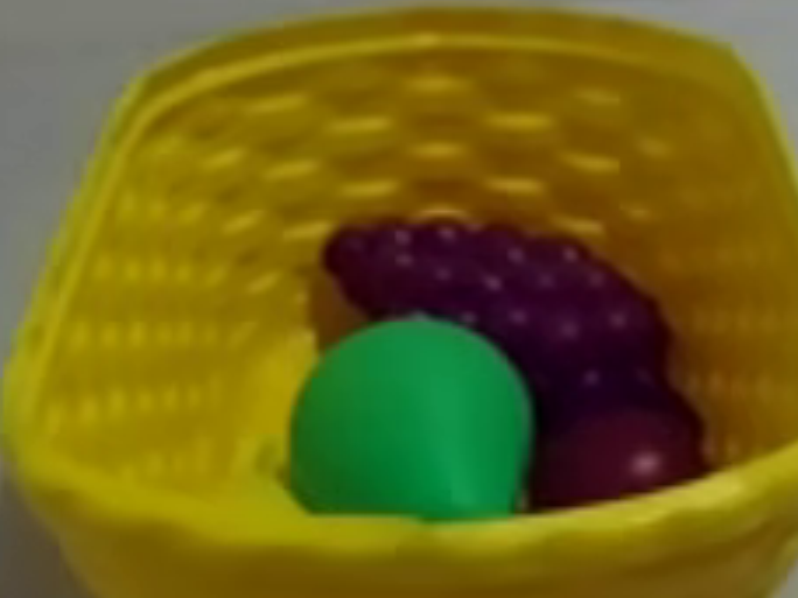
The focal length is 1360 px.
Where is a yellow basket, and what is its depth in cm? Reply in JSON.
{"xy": [215, 515], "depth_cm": 23.8}
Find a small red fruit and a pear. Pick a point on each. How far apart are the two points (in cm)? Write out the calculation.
Small red fruit: pixel (617, 449), depth ≈ 33.9 cm
Pear: pixel (411, 421), depth ≈ 33.1 cm
Difference in the image plane ≈ 5.3 cm
Depth difference = 33.9 - 33.1 = 0.8 cm
Distance = √(difference in the image plane² + depth difference²) = √(5.3² + 0.8²) = 5.4 cm
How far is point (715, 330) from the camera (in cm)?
36.4
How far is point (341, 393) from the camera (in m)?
0.34
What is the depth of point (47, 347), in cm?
30.4
